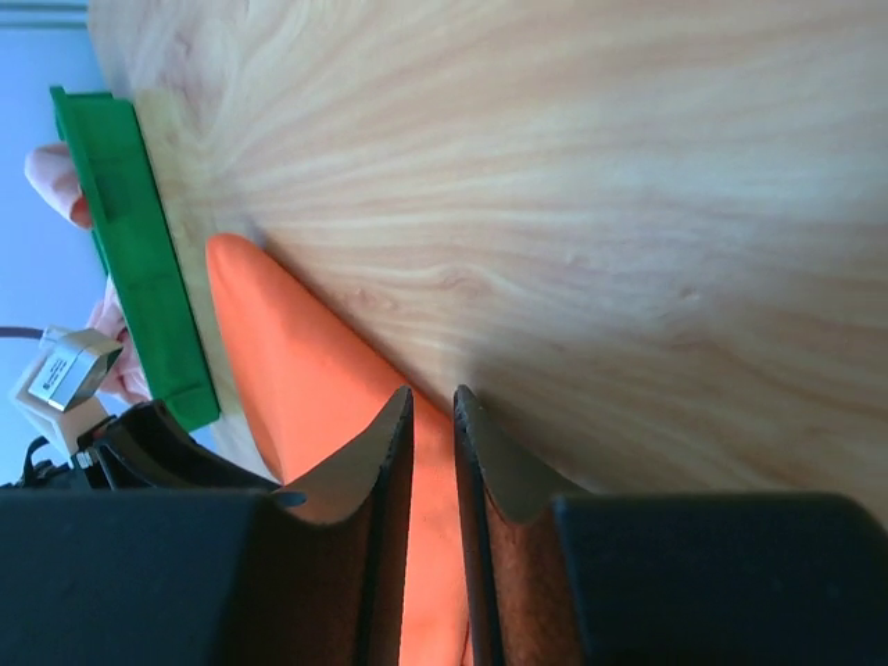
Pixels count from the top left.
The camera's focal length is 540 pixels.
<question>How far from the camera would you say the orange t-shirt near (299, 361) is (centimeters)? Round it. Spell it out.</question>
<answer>Twenty-two centimetres</answer>
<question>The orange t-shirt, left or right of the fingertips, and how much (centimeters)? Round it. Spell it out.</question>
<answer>Left: six centimetres</answer>
